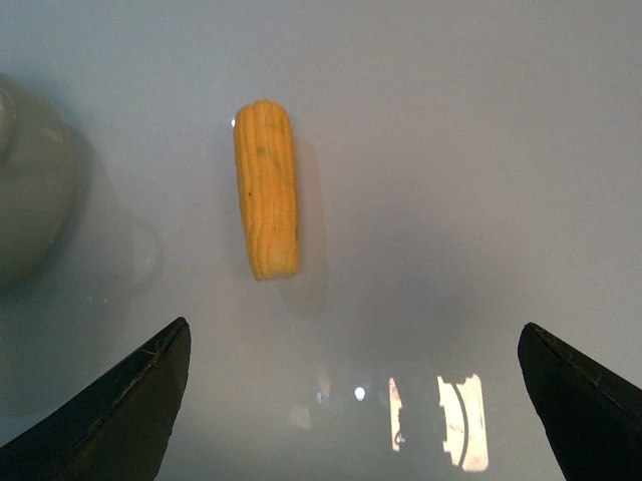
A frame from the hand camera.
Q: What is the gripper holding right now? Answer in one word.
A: Nothing
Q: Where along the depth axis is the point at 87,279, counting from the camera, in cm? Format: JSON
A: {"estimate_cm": 38.7}
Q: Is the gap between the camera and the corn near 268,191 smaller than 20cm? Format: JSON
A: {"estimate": false}
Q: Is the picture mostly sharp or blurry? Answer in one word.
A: Sharp
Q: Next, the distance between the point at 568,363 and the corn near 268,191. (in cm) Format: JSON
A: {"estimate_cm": 25.9}
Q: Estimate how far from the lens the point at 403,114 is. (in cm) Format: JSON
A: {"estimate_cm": 37.3}
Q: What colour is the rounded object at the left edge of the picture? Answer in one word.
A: Grey
